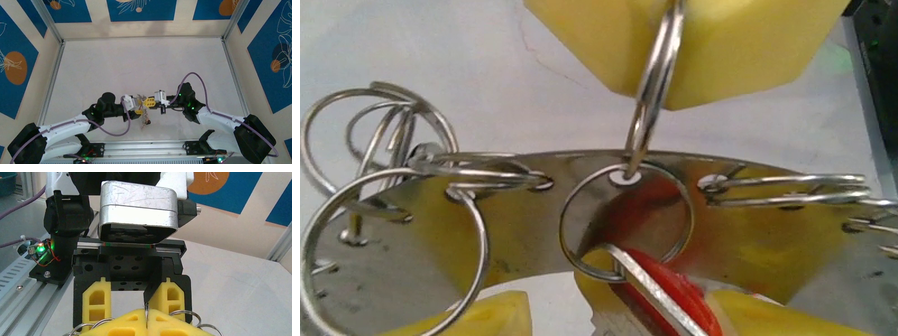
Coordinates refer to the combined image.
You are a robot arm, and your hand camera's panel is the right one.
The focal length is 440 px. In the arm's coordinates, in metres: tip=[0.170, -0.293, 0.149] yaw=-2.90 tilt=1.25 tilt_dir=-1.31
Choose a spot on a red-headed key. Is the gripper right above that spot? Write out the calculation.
Red-headed key: at (671, 324)
Going straight down, the gripper lands at: (617, 312)
Offset right in the image ≈ 0.011 m
Offset up in the image ≈ -0.009 m
Image right, in the arm's axes = (cos(yaw), sin(yaw)) = (cos(-2.90), sin(-2.90)) = (-0.971, -0.239)
Image up, in the arm's axes = (-sin(yaw), cos(yaw)) = (0.239, -0.971)
Move = offset right × image right + offset up × image up = 0.011 × (-0.971, -0.239) + (-0.009) × (0.239, -0.971) = (-0.013, 0.006) m
Target = tip + move = (0.170, -0.293) + (-0.013, 0.006) = (0.157, -0.287) m
Distance to move = √((-0.013)² + 0.006²) = 0.014 m
Lined up (within 0.02 m)? 0.014 < 0.02, so yes
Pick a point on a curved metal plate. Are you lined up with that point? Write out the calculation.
Curved metal plate: at (778, 241)
Going straight down, the gripper lands at: (617, 312)
Offset right in the image ≈ 0.036 m
Offset up in the image ≈ 0.012 m
Image right, in the arm's axes = (cos(yaw), sin(yaw)) = (cos(-2.90), sin(-2.90)) = (-0.971, -0.239)
Image up, in the arm's axes = (-sin(yaw), cos(yaw)) = (0.239, -0.971)
Move = offset right × image right + offset up × image up = 0.036 × (-0.971, -0.239) + 0.012 × (0.239, -0.971) = (-0.032, -0.020) m
Target = tip + move = (0.170, -0.293) + (-0.032, -0.020) = (0.138, -0.313) m
Distance to move = √((-0.032)² + (-0.020)²) = 0.038 m
Lined up (within 0.02 m)? 0.038 ≥ 0.02, so no
